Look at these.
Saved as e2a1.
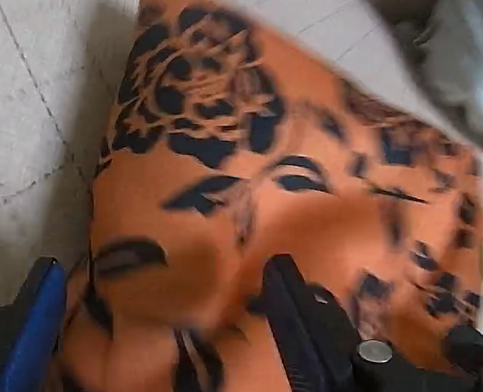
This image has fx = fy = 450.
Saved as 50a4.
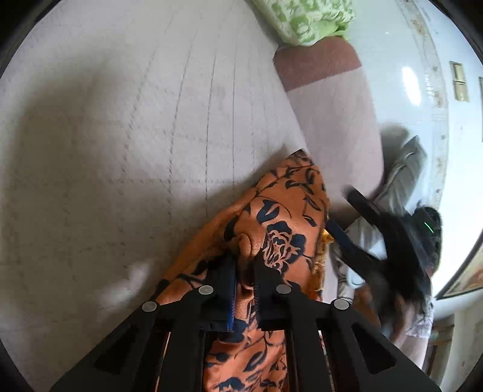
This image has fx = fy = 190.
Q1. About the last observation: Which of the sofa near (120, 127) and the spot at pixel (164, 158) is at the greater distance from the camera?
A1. It's the spot at pixel (164, 158).

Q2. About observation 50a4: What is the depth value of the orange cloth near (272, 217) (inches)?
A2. Roughly 5.2 inches from the viewpoint.

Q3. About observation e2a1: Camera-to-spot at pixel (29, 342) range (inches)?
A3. It's 3.2 inches away.

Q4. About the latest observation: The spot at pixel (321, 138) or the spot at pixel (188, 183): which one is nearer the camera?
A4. Should be the spot at pixel (188, 183).

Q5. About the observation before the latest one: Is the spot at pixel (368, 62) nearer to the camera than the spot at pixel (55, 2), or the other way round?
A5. The spot at pixel (55, 2) is the nearer one.

